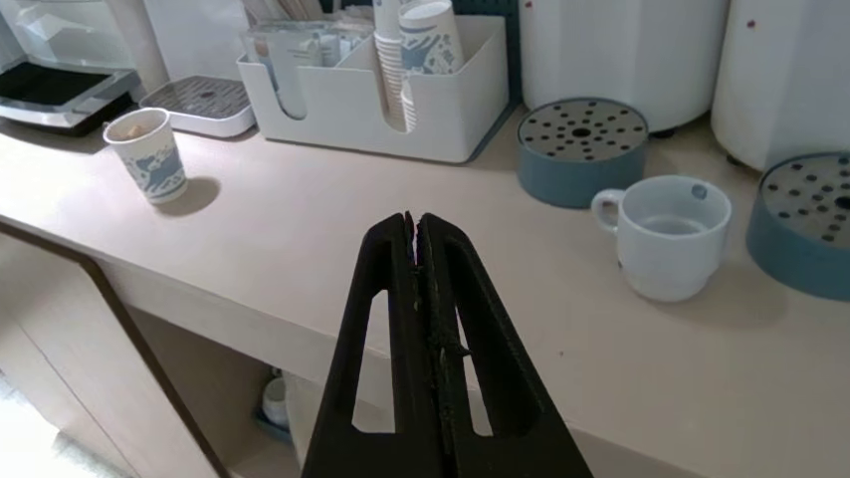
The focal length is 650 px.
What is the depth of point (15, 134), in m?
0.991
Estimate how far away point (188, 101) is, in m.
0.877
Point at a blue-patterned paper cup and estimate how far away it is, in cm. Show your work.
Position in the image: (432, 53)
Edges: (401, 37), (459, 34)
Apparent size = √((459 - 401)² + (37 - 34)²) = 58 px
Actual size ≈ 5.6 cm
Distance from the camera = focal length · actual size / apparent size = 650 · 5.6 / 58 = 62.8 cm
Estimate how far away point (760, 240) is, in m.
0.497
